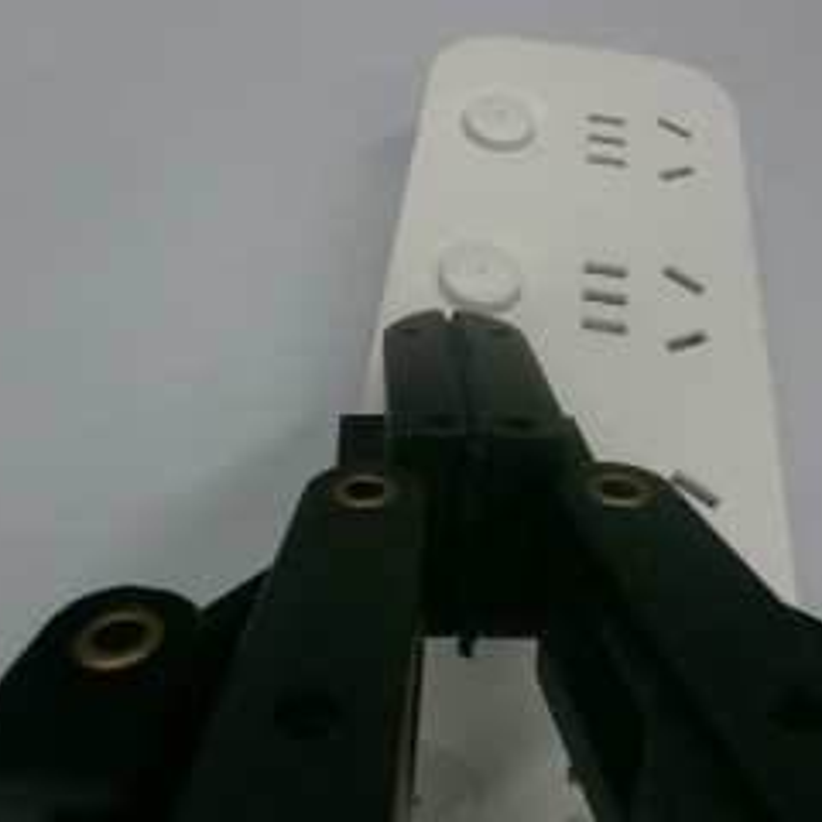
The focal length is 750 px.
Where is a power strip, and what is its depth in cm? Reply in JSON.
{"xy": [703, 224], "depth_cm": 14.5}
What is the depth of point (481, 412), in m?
0.086
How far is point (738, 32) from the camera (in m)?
0.233
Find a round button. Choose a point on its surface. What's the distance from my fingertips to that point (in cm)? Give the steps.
Where the fingertips would meet: pixel (430, 379), depth ≈ 10.8 cm
Round button: pixel (477, 272), depth ≈ 13.5 cm
Ahead = object depth - fingertip depth = 13.5 - 10.8 = 2.7 cm
Right of the fingertips ≈ 1.0 cm
Down from the fingertips ≈ -2.1 cm
Distance = sqrt(ahead^2 + right^2 + down^2) = sqrt(2.7^2 + 1.0^2 + (-2.1)^2) = 3.6 cm
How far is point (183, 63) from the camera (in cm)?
21.5
